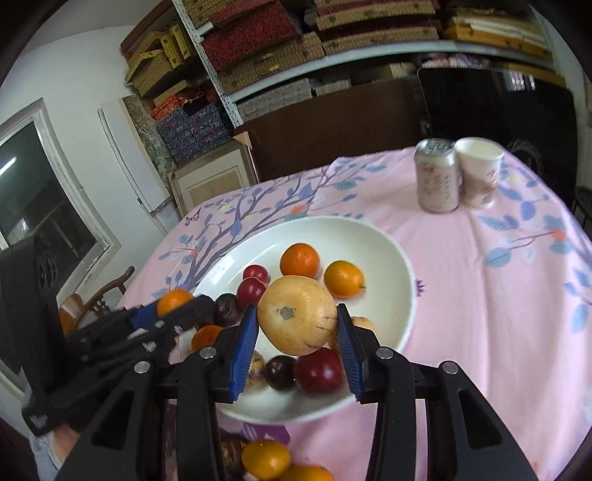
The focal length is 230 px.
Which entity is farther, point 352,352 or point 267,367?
point 267,367

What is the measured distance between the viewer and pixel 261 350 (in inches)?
8.55

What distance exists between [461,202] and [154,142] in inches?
65.71

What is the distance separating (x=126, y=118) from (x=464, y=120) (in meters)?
1.83

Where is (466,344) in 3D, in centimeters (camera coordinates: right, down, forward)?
(14.4, 7.8, 14.4)

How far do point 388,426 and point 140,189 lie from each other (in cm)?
156.8

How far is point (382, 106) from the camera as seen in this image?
31.12 inches

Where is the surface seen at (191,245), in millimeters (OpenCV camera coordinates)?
(-239, -16, 476)

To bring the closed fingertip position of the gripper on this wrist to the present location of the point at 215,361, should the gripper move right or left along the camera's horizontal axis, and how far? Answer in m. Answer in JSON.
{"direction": "left", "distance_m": 0.031}

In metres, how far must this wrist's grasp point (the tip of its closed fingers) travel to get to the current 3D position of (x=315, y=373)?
0.05

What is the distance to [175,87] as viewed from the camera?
1027mm

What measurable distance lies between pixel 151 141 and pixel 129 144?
17.8cm

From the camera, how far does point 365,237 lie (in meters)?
0.26

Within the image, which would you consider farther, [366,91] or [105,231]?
[105,231]

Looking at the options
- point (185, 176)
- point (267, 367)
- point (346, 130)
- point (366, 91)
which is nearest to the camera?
point (267, 367)

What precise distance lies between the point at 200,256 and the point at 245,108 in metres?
0.97

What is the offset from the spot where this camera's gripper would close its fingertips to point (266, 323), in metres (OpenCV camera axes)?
(-0.016, -0.001, -0.021)

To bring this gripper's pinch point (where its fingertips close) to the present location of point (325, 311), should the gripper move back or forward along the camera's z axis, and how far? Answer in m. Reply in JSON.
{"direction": "back", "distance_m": 0.023}

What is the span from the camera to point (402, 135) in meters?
0.85

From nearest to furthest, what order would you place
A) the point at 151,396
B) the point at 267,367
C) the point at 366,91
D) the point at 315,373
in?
the point at 151,396, the point at 315,373, the point at 267,367, the point at 366,91

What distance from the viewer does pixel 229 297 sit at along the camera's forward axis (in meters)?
0.25

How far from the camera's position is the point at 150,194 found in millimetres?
1216

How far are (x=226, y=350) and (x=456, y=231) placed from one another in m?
0.28

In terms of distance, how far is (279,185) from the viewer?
0.51m

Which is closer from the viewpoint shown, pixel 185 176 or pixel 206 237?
pixel 206 237

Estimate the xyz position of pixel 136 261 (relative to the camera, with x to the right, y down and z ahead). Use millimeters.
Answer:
(-976, 53, 1131)

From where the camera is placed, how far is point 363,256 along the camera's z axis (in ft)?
0.83
